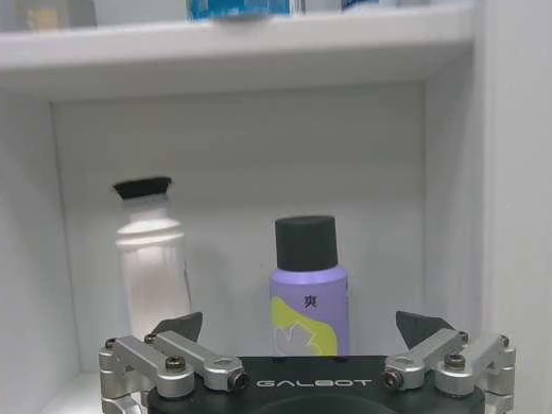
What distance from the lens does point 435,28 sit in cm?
20.5

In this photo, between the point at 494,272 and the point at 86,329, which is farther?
the point at 86,329

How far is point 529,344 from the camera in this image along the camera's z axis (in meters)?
0.179

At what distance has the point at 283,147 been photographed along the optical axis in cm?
28.2

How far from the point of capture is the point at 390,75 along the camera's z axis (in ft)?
0.859

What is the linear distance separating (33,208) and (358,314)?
222 millimetres

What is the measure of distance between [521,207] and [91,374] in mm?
291

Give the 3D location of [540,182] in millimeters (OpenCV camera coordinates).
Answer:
(113, -11, 176)

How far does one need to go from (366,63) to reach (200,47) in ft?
0.297

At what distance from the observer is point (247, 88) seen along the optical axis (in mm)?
276

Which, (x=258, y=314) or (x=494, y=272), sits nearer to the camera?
(x=494, y=272)

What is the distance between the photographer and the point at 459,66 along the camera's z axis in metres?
0.214

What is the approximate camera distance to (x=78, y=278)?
285mm

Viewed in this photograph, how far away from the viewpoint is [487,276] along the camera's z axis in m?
0.183

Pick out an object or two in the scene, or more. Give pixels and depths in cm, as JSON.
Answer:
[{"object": "black cap", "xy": [142, 188], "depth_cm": 24.1}, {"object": "small pale box", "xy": [54, 3], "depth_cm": 24.9}, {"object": "dark cap", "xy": [307, 244], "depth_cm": 22.2}]

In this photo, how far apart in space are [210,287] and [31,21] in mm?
195

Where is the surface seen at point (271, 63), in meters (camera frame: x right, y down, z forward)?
(-0.002, -0.076, 0.224)

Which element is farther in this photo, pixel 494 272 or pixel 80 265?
pixel 80 265
